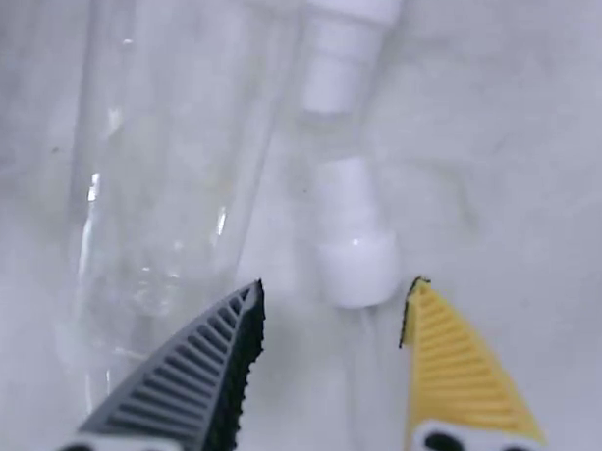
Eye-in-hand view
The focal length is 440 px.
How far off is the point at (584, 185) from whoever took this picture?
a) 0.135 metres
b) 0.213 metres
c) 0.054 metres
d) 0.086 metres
a) 0.135 metres
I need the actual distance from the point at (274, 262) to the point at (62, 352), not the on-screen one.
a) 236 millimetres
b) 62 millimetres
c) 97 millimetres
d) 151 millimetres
c) 97 millimetres
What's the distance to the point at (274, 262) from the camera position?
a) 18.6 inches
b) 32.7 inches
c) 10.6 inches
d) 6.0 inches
d) 6.0 inches
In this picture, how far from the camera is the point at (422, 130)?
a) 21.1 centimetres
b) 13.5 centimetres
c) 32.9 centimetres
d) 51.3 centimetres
b) 13.5 centimetres
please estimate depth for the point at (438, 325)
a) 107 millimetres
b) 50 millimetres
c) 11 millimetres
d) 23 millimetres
a) 107 millimetres
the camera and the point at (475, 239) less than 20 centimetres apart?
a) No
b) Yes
b) Yes
